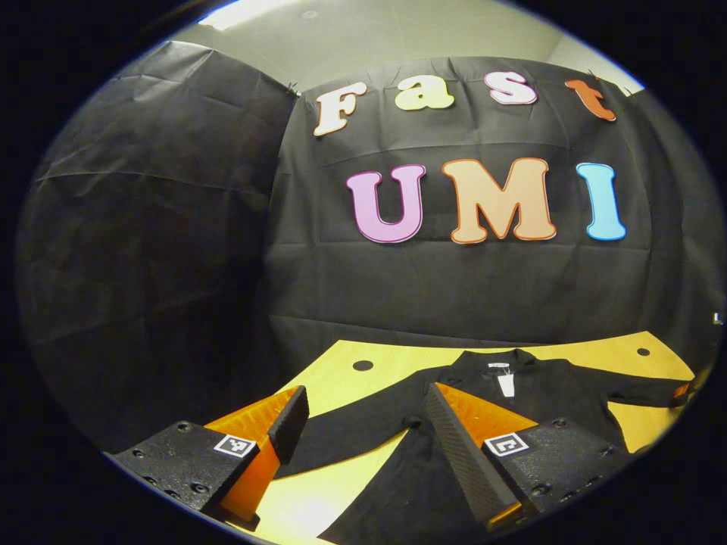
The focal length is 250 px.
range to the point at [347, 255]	87 cm
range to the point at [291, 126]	93 cm
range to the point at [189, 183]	52 cm
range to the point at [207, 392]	54 cm
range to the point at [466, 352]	51 cm
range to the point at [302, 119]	92 cm
